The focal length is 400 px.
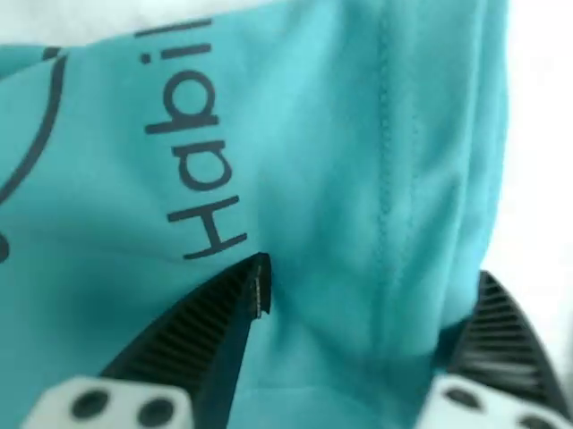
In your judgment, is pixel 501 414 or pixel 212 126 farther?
pixel 212 126

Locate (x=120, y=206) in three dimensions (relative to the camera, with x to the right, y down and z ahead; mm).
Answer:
(-50, -3, 116)

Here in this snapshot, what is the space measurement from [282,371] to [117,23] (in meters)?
0.115

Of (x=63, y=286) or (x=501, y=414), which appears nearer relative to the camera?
(x=501, y=414)

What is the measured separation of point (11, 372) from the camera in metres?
0.121

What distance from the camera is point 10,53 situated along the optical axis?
11.0 cm

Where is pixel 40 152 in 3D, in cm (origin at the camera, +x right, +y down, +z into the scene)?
(-7.0, -1.7, 11.1)

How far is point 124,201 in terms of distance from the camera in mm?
116

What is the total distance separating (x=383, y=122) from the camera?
112mm

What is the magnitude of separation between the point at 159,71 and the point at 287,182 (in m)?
0.046

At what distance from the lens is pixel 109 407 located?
0.233 feet

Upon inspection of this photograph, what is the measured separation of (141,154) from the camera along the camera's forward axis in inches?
4.54

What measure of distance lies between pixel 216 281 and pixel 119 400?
47 mm

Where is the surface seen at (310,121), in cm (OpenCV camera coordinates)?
(0.4, -2.7, 11.7)

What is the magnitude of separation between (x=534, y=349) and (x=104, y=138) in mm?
120

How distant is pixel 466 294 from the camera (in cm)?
10.8

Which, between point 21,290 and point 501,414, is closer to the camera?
point 501,414

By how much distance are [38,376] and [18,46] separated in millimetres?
97

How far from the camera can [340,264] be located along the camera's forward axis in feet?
0.395

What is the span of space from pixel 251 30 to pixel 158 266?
0.240ft

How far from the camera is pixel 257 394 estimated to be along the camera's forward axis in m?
0.135
